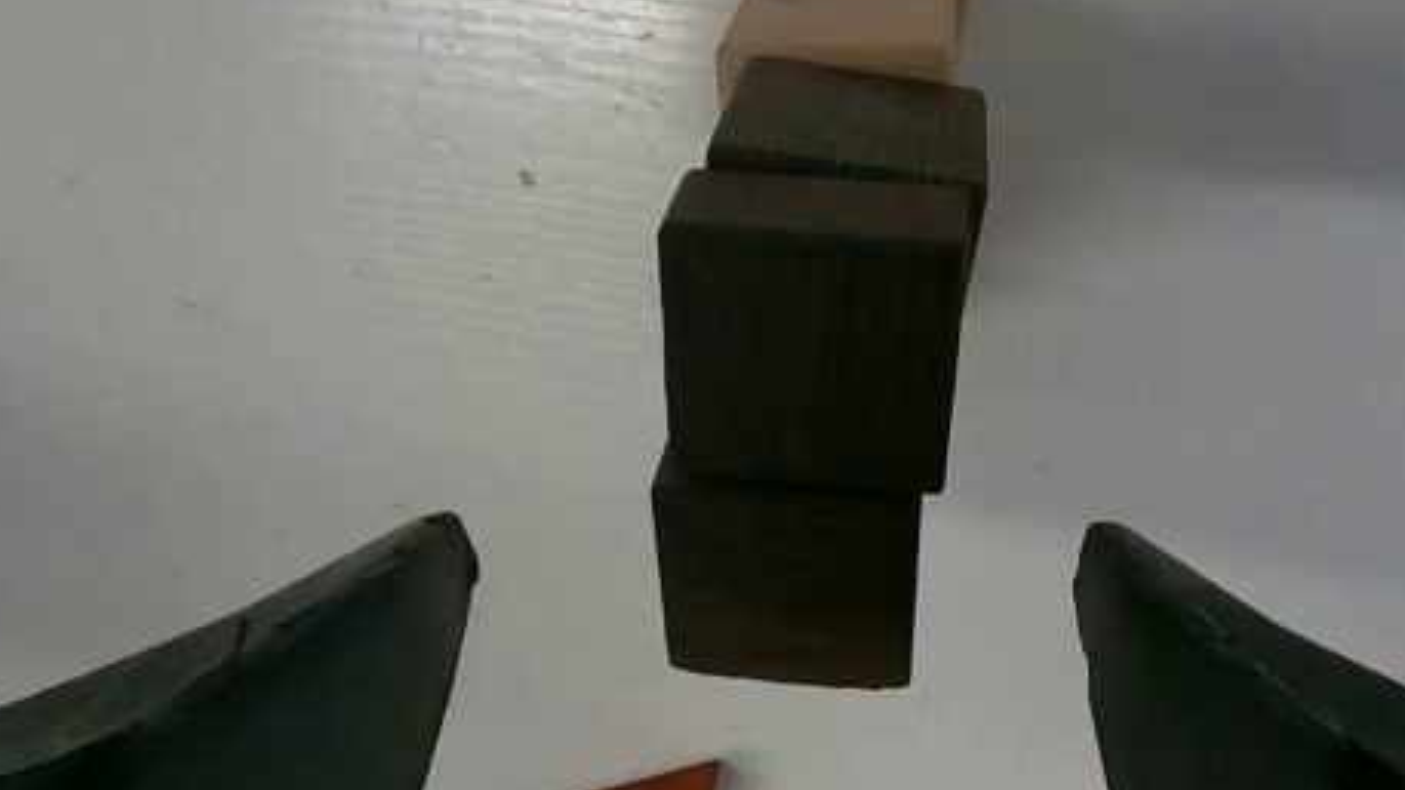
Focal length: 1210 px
Could you tell me the width of the small dark brown wooden block at 810,290? about 29 millimetres
